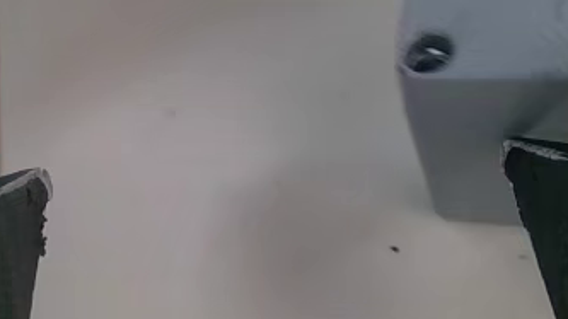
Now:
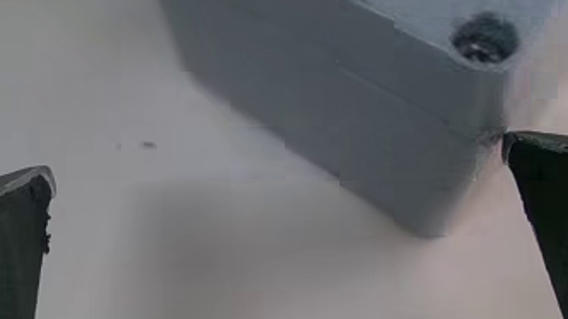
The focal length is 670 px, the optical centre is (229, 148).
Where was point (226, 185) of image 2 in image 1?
[490, 278]
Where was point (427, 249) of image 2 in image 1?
out of view
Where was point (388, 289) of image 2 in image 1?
out of view
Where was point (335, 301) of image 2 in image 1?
out of view
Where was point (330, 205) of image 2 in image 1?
out of view
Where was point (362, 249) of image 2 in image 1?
out of view
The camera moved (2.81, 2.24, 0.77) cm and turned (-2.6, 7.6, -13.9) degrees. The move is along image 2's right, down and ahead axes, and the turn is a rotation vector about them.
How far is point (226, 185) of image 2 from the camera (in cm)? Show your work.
In image 1: (490, 278)
Lens distortion: small
Corrected for the turn = (490, 278) rotated by (2.6, -7.6, 13.9) degrees = (358, 288)
Parallax in x = 358 - 226 = 132 px
Pixels from centre = 358 - 229 = 129 px
Depth = (focal length × move right - pixels from centre × move ahead) / parallax = (670 × 2.81 - 129 × 0.77) / 132 = (1882.7 - 99.33) / 132 = 1783.37 / 132 = 13.5 cm
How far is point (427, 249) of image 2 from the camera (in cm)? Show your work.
In image 1: out of view, so can't triangulate
Estimated depth ≈ 12.2 cm
